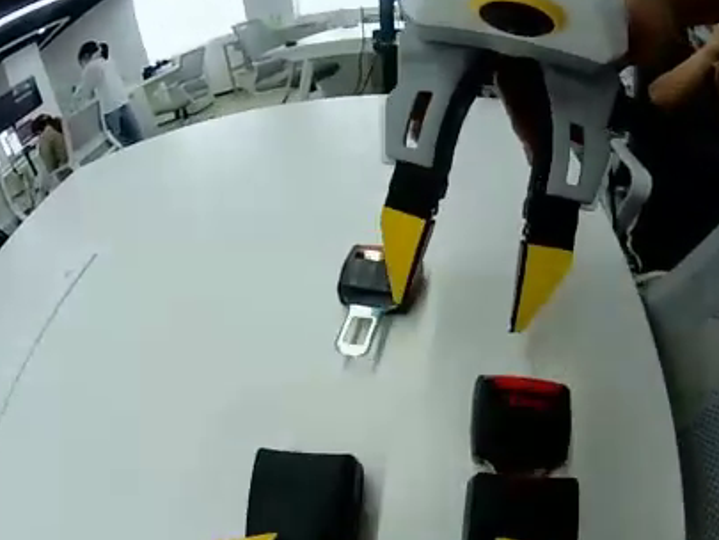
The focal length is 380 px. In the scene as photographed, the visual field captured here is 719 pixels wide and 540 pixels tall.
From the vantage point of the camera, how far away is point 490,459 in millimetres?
157

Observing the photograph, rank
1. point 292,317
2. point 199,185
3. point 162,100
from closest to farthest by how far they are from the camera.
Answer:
point 292,317 < point 199,185 < point 162,100

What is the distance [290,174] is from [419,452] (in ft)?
1.109

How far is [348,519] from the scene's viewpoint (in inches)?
5.40

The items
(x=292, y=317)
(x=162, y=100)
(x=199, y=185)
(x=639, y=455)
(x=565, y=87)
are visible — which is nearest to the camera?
(x=565, y=87)

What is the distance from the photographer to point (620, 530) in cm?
12.6

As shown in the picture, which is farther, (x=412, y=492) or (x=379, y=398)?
(x=379, y=398)

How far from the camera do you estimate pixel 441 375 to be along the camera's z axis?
0.693 feet

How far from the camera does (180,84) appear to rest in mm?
3336

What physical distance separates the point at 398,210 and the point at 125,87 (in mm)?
4128

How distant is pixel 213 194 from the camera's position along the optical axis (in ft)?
1.377

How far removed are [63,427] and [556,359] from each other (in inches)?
14.54

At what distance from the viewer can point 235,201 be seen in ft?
1.296

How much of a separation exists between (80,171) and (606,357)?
1.075 m

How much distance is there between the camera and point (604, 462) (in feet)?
0.511

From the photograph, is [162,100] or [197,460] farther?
[162,100]

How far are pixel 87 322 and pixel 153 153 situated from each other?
46.3cm

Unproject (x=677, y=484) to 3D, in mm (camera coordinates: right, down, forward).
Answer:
(188, 112, 135)

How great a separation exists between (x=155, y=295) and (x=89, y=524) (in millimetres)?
198

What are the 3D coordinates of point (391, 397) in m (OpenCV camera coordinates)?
(0.018, 0.072, 0.205)

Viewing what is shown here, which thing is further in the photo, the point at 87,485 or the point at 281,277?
the point at 281,277

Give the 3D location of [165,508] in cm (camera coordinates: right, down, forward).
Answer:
(-11.7, 13.0, 16.5)

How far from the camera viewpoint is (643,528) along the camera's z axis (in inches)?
4.82
